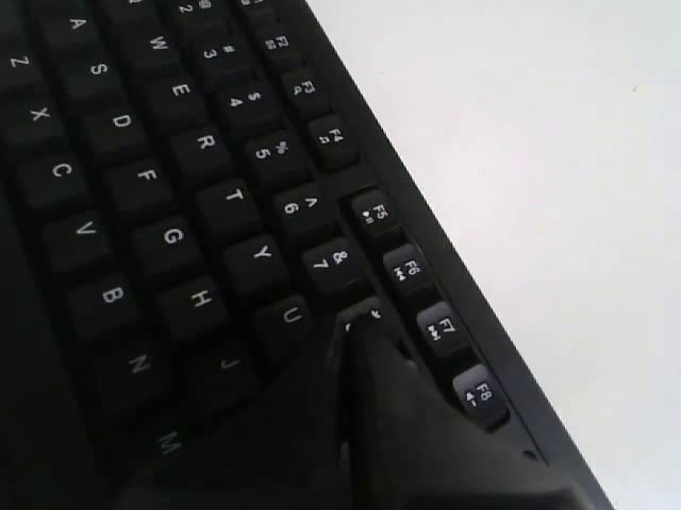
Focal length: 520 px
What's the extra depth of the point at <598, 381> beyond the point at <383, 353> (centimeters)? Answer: 7.9cm
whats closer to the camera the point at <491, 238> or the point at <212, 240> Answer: The point at <212, 240>
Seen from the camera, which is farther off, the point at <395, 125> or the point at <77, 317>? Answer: The point at <395, 125>
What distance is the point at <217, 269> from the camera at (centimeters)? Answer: 13.9cm
